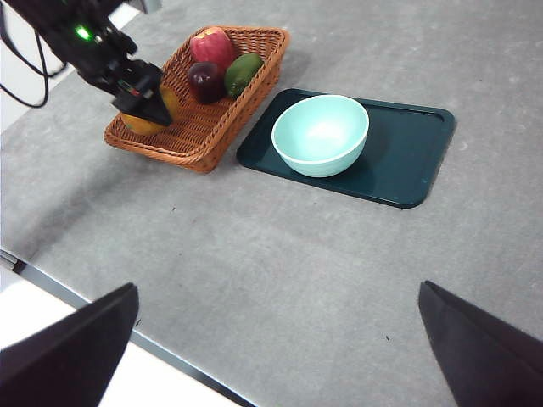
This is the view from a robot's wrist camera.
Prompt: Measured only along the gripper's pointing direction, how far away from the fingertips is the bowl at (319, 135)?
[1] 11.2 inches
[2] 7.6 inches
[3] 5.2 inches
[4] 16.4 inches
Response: 4

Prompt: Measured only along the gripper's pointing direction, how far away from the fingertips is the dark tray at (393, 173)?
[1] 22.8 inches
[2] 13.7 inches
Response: 2

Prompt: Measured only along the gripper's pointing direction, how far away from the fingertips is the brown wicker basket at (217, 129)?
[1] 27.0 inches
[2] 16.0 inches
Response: 2

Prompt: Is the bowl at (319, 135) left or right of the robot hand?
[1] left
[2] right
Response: 2

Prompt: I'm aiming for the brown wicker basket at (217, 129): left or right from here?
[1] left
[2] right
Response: 1

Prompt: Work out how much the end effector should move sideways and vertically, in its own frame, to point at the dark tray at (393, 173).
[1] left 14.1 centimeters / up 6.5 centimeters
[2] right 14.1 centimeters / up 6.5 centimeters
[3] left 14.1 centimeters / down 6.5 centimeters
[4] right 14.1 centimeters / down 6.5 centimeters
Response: 4

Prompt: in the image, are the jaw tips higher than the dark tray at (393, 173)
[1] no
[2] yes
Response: 1

